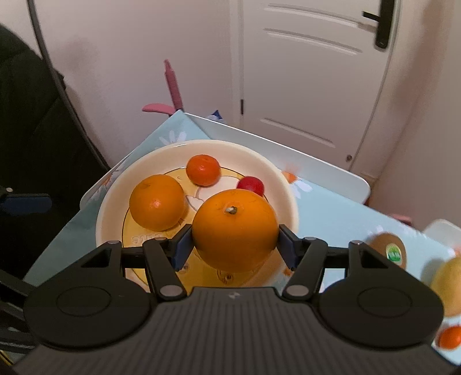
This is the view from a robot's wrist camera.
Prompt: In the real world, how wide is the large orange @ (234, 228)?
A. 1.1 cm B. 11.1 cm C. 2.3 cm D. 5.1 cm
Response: D

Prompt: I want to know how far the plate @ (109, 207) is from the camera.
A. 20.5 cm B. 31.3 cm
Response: A

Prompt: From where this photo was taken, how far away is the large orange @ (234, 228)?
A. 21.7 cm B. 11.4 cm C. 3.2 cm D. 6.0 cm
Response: B

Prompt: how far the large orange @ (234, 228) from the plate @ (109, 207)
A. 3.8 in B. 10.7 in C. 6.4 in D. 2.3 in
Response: C

